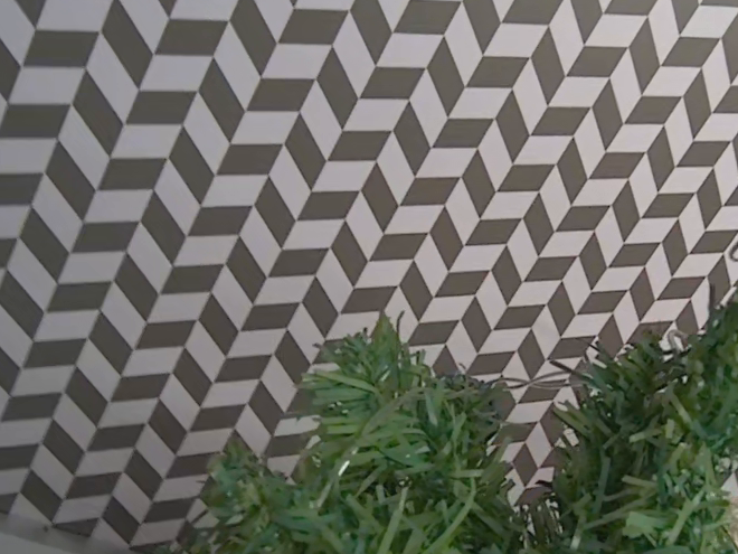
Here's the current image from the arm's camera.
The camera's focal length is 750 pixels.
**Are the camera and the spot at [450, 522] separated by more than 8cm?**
Yep

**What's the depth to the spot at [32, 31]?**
About 43.4cm

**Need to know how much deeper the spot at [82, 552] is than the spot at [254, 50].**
About 9.9cm

